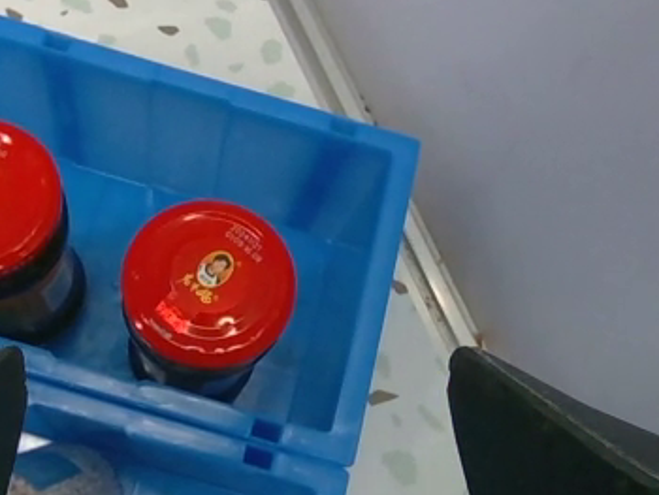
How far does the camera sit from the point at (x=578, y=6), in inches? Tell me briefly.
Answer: Estimated at 13.3 inches.
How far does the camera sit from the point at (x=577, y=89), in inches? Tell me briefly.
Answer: Estimated at 13.9 inches.
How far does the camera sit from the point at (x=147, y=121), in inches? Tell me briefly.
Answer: Estimated at 14.2 inches.
